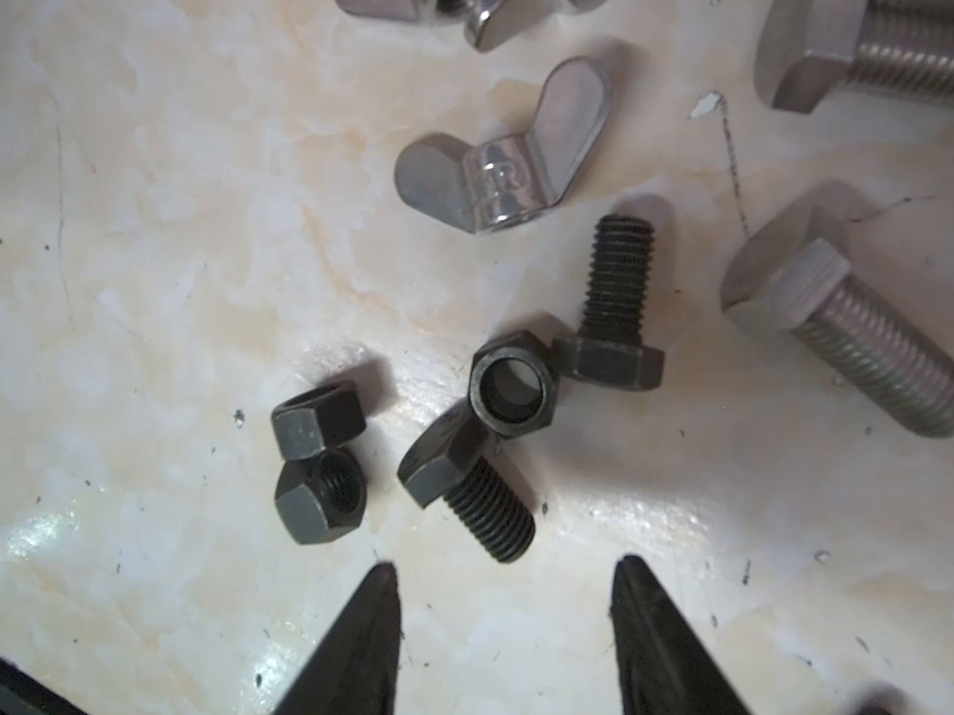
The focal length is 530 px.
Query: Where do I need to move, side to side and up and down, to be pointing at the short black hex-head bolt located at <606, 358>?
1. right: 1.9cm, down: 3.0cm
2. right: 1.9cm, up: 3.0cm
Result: 2. right: 1.9cm, up: 3.0cm
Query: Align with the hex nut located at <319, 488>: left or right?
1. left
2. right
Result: 1. left
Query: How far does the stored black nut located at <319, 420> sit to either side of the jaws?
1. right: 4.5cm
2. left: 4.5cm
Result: 2. left: 4.5cm
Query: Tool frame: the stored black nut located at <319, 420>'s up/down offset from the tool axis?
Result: Up: 0.9cm.
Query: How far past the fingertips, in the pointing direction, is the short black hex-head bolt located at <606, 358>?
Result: 2.8cm.
